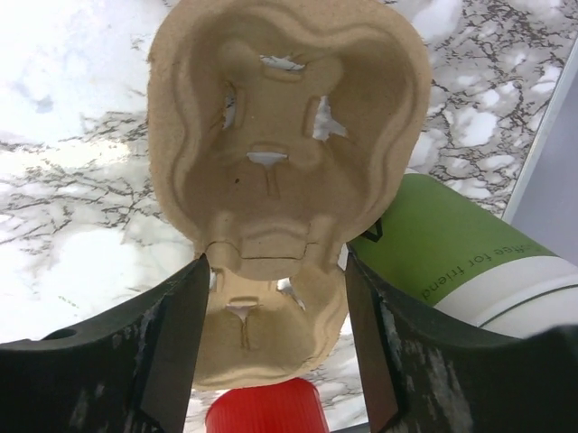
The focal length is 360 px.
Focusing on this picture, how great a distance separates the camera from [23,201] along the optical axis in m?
0.167

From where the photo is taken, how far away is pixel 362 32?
0.118m

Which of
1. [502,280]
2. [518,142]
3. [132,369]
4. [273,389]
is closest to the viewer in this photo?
[132,369]

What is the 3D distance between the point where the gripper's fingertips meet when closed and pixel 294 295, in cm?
9.9

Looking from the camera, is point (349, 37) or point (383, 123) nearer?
point (349, 37)

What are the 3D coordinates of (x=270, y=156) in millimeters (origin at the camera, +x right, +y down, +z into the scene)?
(-11, -32, 183)

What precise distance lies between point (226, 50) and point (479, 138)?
0.154 metres

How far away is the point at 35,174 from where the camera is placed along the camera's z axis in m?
0.161

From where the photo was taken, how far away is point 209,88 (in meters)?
0.133

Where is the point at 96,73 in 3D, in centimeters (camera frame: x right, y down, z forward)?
(-8.0, -6.0, 14.4)

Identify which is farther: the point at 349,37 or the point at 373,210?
the point at 373,210

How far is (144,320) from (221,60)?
109mm

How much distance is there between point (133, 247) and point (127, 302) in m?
0.108

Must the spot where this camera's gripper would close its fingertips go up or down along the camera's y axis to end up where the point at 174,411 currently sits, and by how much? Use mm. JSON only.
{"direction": "down", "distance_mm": 37}

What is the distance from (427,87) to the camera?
13.2 centimetres

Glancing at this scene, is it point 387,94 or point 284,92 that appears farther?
point 284,92

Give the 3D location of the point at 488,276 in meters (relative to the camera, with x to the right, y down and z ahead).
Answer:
(0.067, 0.020, 0.120)

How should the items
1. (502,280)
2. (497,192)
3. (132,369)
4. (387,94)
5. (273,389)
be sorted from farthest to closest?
1. (273,389)
2. (497,192)
3. (387,94)
4. (502,280)
5. (132,369)

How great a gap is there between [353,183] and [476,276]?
68mm

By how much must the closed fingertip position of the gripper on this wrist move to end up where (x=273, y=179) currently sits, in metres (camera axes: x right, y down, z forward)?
(-0.003, -0.039, 0.025)

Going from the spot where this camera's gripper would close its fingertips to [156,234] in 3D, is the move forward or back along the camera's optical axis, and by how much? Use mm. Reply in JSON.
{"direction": "forward", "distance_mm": 46}

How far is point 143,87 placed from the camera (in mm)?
152

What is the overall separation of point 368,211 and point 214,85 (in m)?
0.086

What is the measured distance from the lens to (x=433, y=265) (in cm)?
13.6

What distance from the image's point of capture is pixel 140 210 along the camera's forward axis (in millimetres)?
184

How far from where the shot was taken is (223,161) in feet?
0.570

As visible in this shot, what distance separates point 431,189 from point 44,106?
0.589 feet
